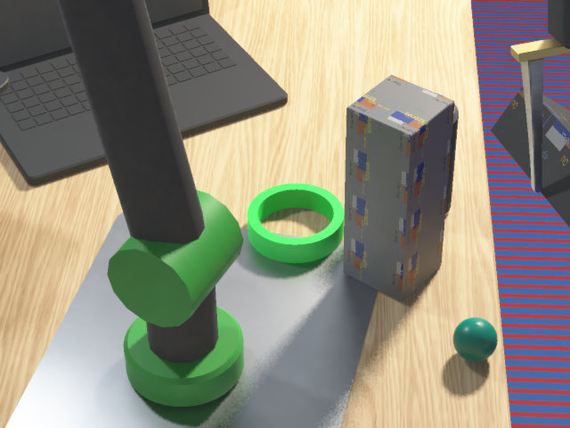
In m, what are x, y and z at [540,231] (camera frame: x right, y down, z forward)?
(0.533, 0.036, 2.801)

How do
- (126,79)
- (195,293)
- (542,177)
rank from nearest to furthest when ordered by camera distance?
(542,177), (126,79), (195,293)

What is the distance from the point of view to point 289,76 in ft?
5.14

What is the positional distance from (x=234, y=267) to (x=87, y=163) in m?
0.23

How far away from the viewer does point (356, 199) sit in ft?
4.04

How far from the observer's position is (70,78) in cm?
154.5

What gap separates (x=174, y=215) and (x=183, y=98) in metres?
0.47

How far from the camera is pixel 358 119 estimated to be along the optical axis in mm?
1174

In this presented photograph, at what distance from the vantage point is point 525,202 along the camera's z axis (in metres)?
2.88

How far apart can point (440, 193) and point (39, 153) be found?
0.46 m

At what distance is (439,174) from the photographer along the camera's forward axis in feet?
4.00

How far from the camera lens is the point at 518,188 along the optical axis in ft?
9.56

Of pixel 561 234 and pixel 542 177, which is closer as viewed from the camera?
pixel 542 177

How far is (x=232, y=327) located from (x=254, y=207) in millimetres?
184

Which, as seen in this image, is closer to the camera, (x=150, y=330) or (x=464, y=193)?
(x=150, y=330)

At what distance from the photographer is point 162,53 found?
62.40 inches

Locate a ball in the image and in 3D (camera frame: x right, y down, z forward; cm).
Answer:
(475, 339), at (16.7, 11.0, 118.1)

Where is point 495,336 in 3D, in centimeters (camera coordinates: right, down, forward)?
(18.7, 10.9, 119.0)
